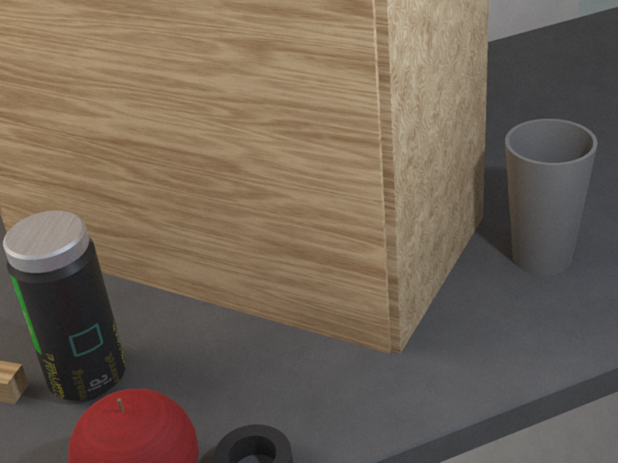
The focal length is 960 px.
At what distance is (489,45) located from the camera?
1.134m

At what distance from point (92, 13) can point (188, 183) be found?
0.464ft

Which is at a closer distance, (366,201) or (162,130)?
(366,201)

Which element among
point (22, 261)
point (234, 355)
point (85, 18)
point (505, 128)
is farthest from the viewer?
point (505, 128)

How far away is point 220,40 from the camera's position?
630 mm

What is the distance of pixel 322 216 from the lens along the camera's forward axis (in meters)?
0.678

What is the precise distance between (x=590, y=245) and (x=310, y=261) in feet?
0.848

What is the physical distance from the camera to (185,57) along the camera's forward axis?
0.653m

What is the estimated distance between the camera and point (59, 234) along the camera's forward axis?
650 mm

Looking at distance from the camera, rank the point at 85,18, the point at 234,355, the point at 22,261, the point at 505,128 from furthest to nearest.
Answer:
1. the point at 505,128
2. the point at 234,355
3. the point at 85,18
4. the point at 22,261

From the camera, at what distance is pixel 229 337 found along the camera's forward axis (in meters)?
0.756

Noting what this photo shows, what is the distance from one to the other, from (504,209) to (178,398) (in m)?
0.346

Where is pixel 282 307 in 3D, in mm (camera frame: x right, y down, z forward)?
(-21, 60, 754)

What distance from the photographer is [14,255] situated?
2.087 ft

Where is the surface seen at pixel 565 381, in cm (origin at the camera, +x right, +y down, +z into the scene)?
(18.4, 10.8, 68.8)

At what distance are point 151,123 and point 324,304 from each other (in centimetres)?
18.7

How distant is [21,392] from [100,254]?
149mm

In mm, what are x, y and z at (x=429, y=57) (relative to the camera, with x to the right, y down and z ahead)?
(81, -117, 646)

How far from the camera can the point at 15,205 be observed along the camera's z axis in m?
0.843

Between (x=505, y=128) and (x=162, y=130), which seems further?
(x=505, y=128)

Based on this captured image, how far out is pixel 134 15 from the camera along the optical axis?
25.72 inches

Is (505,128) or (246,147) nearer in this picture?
(246,147)

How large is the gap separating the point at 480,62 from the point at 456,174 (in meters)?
0.090
